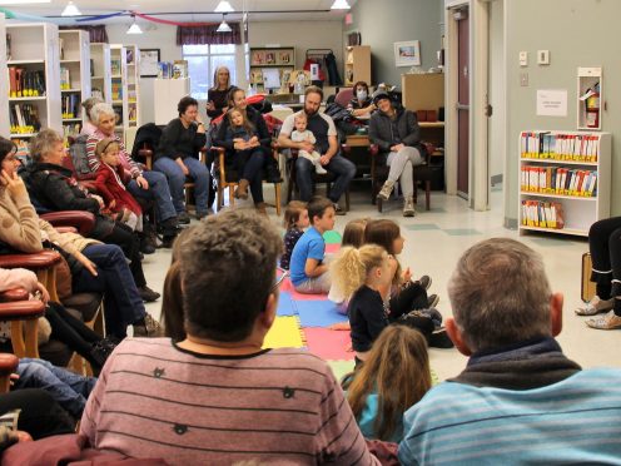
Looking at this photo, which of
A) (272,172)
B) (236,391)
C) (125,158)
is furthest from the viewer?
(272,172)

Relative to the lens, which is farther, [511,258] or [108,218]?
[108,218]

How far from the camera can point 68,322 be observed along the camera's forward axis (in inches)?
166

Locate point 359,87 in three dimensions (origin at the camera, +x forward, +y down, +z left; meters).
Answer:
(13.59, -1.93, -0.65)

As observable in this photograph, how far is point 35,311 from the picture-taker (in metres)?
3.60

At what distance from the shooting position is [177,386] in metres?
1.89

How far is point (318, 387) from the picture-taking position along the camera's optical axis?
6.24 ft

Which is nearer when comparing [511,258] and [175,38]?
[511,258]

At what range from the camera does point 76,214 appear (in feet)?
18.2

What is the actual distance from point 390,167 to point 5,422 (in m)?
8.05

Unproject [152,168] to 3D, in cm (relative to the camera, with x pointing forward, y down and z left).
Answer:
(945, -60, 147)

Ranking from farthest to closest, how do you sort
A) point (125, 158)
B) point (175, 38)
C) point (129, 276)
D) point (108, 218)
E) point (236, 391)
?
point (175, 38) → point (125, 158) → point (108, 218) → point (129, 276) → point (236, 391)

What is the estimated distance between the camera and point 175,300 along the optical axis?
8.88 feet

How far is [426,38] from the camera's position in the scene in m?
16.1

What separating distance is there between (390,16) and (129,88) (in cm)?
453

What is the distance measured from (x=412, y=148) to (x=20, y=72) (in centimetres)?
400

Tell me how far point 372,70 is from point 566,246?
10.3 m

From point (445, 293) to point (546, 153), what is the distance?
2.50 m

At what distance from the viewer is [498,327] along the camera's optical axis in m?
2.00

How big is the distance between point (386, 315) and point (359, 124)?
22.9ft

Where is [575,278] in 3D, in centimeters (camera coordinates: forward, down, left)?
(699, 31, -177)

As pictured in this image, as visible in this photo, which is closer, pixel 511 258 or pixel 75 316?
pixel 511 258

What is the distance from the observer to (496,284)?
202 cm
